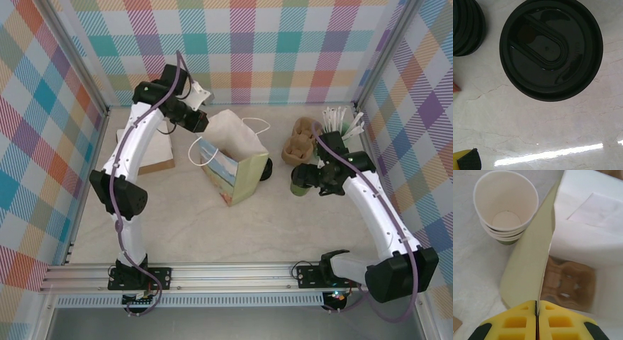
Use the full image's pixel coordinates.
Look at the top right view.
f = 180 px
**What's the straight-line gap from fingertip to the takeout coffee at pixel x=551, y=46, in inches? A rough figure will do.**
approx 3 inches

